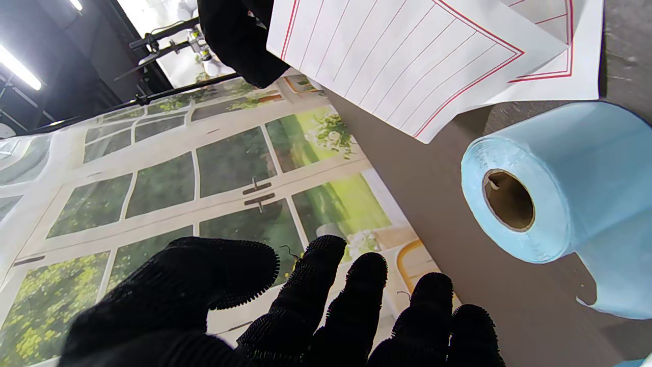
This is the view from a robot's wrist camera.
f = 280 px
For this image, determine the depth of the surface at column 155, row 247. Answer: about 594 millimetres
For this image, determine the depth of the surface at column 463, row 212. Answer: about 352 millimetres
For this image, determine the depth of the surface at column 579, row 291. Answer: about 221 millimetres
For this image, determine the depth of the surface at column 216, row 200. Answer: about 654 millimetres
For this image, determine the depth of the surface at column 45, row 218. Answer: about 701 millimetres
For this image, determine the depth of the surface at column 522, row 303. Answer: about 299 millimetres
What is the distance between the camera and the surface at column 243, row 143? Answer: about 790 millimetres
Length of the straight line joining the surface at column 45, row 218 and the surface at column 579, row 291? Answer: about 1027 millimetres
